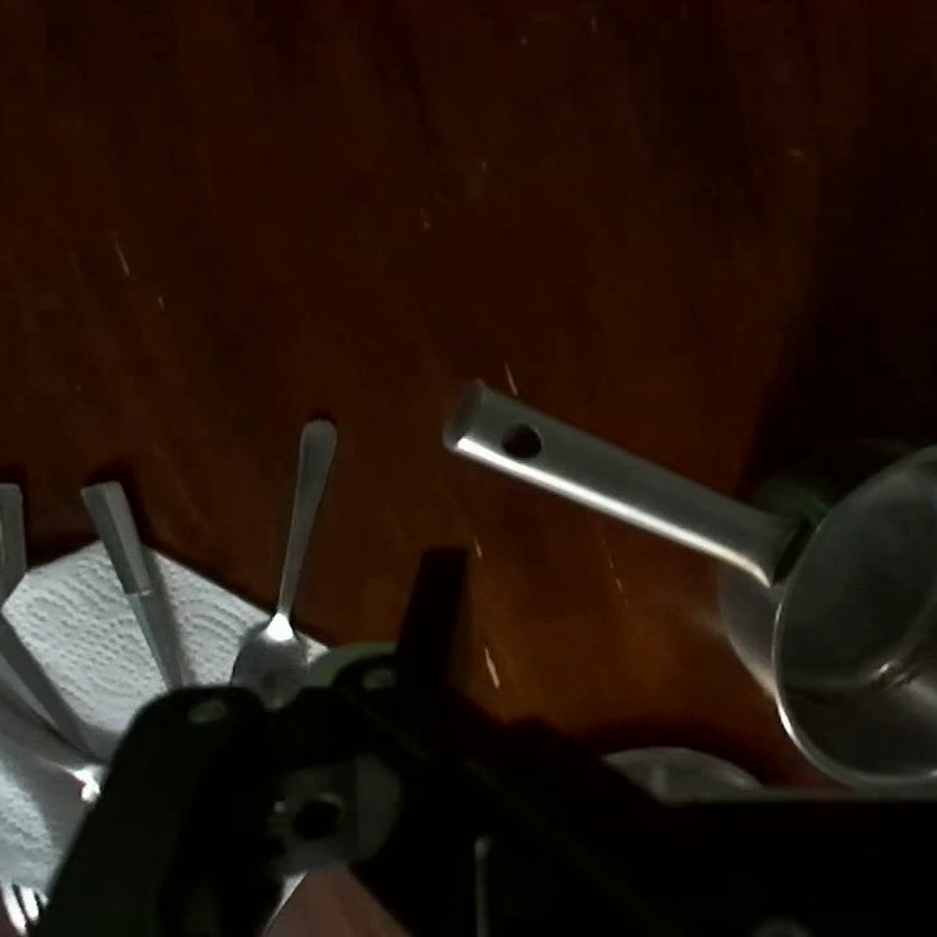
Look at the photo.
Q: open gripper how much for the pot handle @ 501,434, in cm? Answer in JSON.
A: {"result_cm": 2.2}
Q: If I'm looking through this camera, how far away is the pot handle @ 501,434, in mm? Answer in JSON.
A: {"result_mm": 291}
